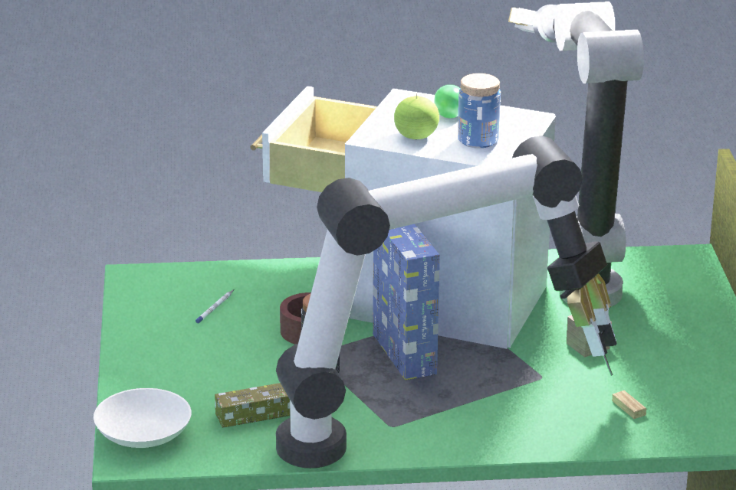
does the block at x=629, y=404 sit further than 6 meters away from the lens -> No.
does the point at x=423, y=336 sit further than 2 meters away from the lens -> Yes.
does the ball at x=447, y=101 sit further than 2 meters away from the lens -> Yes.
